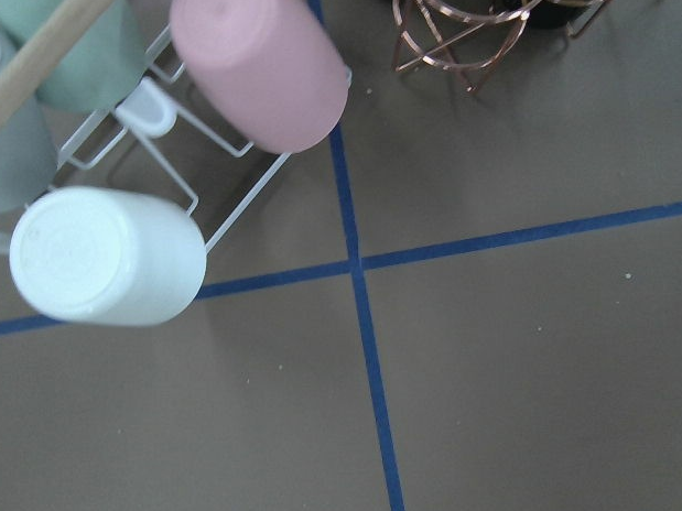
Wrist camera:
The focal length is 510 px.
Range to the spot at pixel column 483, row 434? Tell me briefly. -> About 371mm from the camera.
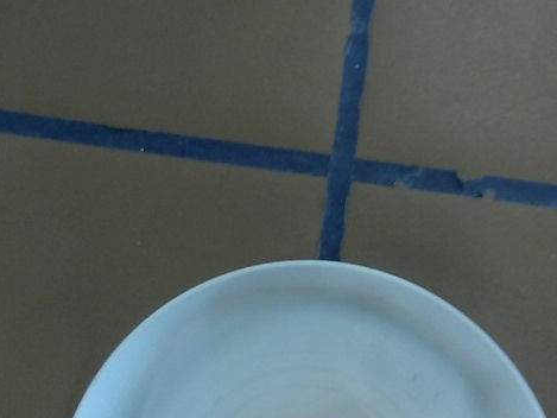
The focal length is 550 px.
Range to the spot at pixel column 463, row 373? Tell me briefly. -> About 208mm from the camera.
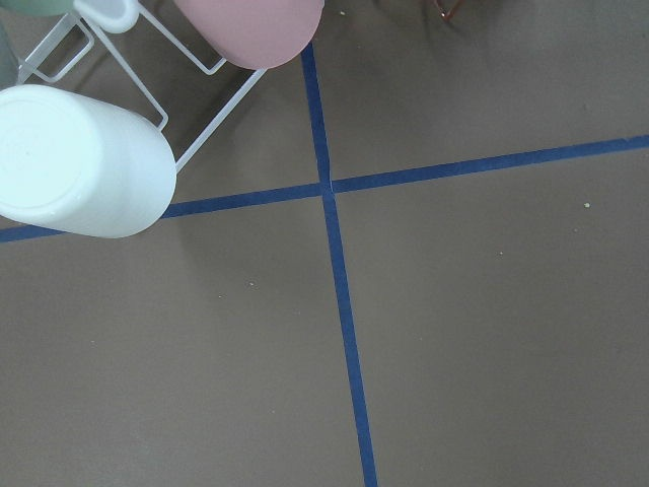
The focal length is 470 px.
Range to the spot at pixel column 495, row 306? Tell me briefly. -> About 364mm from the camera.
